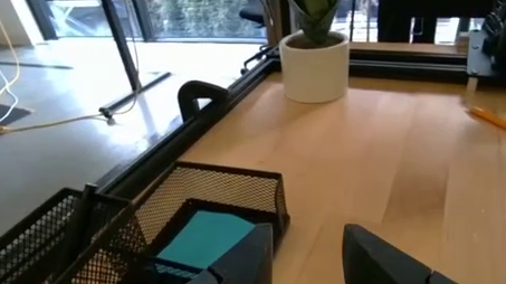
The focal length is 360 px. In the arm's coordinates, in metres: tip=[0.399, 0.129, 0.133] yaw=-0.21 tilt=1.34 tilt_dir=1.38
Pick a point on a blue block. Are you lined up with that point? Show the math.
Blue block: at (203, 243)
Going straight down, the gripper lands: below the image
Offset right in the image ≈ -0.080 m
Offset up in the image ≈ 0.135 m
Image right, in the arm's axes = (cos(yaw), sin(yaw)) = (cos(-0.21), sin(-0.21)) = (0.978, -0.208)
Image up, in the arm's axes = (-sin(yaw), cos(yaw)) = (0.208, 0.978)
Move = offset right × image right + offset up × image up = -0.080 × (0.978, -0.208) + 0.135 × (0.208, 0.978) = (-0.050, 0.149) m
Target = tip + move = (0.399, 0.129) + (-0.050, 0.149) = (0.349, 0.278) m
Length of the move = √((-0.050)² + 0.149²) = 0.157 m
Lined up (within 0.02 m)? 0.157 ≥ 0.02, so no
